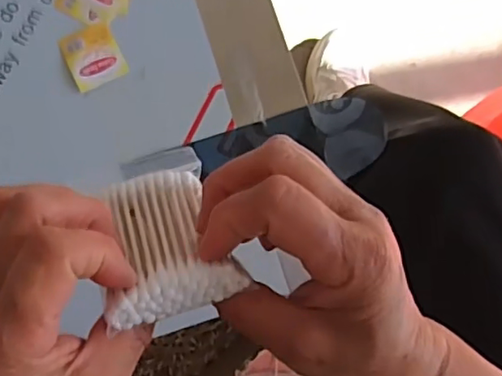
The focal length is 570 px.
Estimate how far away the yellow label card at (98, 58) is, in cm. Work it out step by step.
Edges: (78, 29), (106, 83)
Real size ~ 4.6 cm
Size in pixels = sqrt((106 - 78)**2 + (83 - 29)**2) = 61 px
Distance = focal length * real size / size in pixels = 570 * 4.6 / 61 = 43.0 cm
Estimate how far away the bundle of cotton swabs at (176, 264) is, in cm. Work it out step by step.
Edges: (165, 170), (165, 319)
Real size ~ 6.6 cm
Size in pixels = 319 - 170 = 149 px
Distance = focal length * real size / size in pixels = 570 * 6.6 / 149 = 25.2 cm
